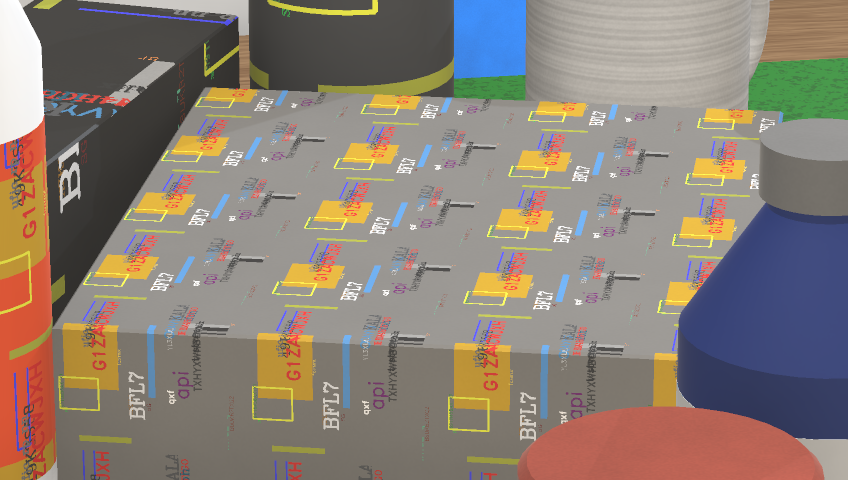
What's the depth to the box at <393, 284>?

100.1 cm.

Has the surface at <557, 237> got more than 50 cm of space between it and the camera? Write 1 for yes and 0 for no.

1

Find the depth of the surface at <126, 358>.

97.3 cm.

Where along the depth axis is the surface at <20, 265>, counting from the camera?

95.3 cm.

